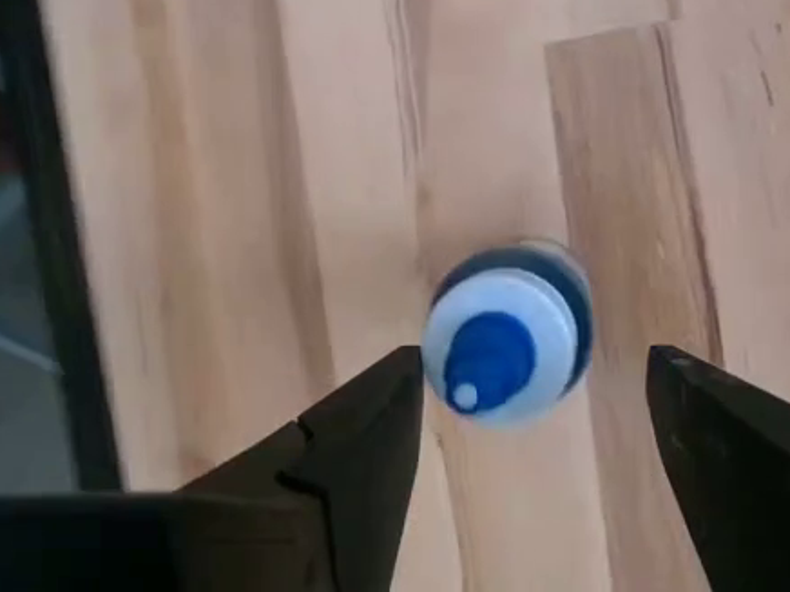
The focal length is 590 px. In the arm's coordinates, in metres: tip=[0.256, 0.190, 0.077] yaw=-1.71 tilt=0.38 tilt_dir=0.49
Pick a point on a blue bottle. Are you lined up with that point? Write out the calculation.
Blue bottle: at (506, 332)
Where the gripper would land: (537, 367)
Gap right in the picture ≈ -0.002 m
Gap up in the picture ≈ 0.010 m
Picture right, in the arm's axes = (cos(yaw), sin(yaw)) = (cos(-1.71), sin(-1.71)) = (-0.139, -0.990)
Picture up, in the arm's axes = (-sin(yaw), cos(yaw)) = (0.990, -0.139)
Move = gap right × picture right + gap up × picture up = -0.002 × (-0.139, -0.990) + 0.010 × (0.990, -0.139) = (0.010, 0.001) m
New position = tip + move = (0.256, 0.190) + (0.010, 0.001) = (0.266, 0.191) m
Distance to move = √(0.010² + 0.001²) = 0.010 m
Lined up (within 0.02 m)? 0.010 < 0.02, so yes
